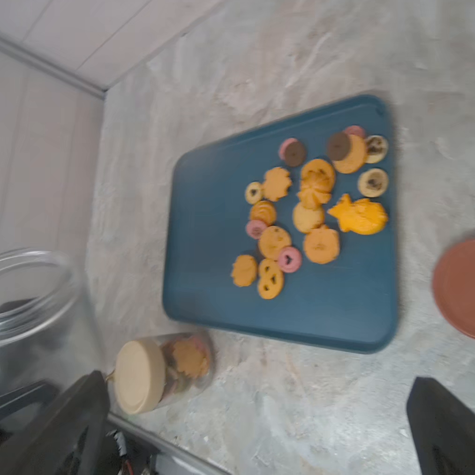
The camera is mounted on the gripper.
If you ran np.fliplr on the photo, which side would the jar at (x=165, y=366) appear on, left or right? right
If one sentence says the jar is not left of centre and another says the jar is not right of centre, which sentence is wrong, the second or the first? the first
